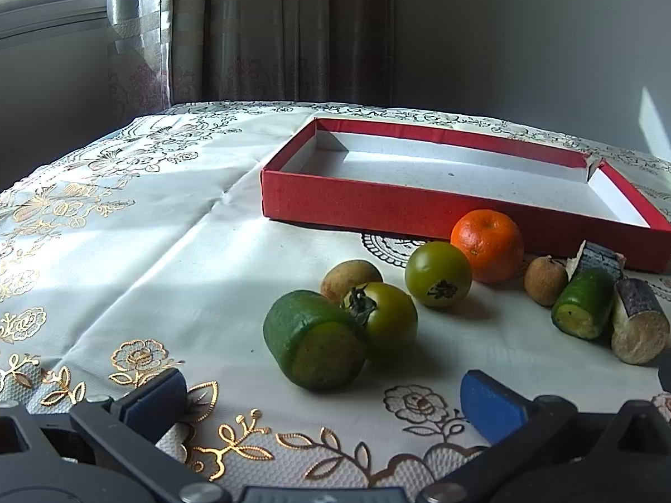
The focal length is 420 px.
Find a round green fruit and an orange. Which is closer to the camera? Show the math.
Round green fruit: pixel (439, 274), depth ≈ 19.4 cm
Orange: pixel (489, 236), depth ≈ 21.7 cm
Compare the depths: 19.4 < 21.7
Answer: round green fruit
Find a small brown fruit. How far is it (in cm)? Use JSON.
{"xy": [545, 276], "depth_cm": 20.2}
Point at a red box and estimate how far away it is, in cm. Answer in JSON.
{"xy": [346, 166], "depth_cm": 37.6}
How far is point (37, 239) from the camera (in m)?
0.263
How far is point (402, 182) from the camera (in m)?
0.345
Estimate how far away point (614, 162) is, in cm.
49.9
